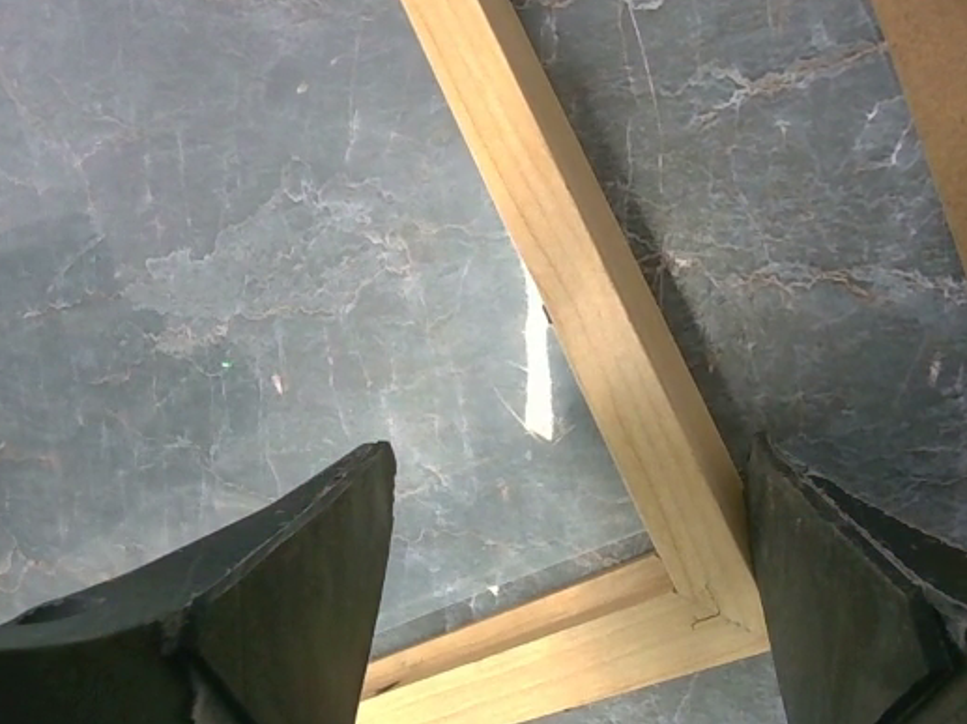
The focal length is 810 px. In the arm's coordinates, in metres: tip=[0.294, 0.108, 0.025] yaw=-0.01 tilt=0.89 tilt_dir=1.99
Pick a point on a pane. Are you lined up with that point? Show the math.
Pane: pixel (182, 281)
Spot straight below the gripper: (614, 440)
Error right in the picture ≈ -0.133 m
Error up in the picture ≈ 0.033 m
Picture right, in the arm's axes = (cos(yaw), sin(yaw)) = (cos(-0.01), sin(-0.01)) = (1.000, -0.010)
Picture up, in the arm's axes = (-sin(yaw), cos(yaw)) = (0.010, 1.000)
Move = error right × picture right + error up × picture up = -0.133 × (1.000, -0.010) + 0.033 × (0.010, 1.000) = (-0.133, 0.034) m
Goal = tip + move = (0.294, 0.108) + (-0.133, 0.034) = (0.161, 0.142) m
Distance to move = √((-0.133)² + 0.034²) = 0.137 m
Lined up (within 0.02 m)? 0.137 ≥ 0.02, so no
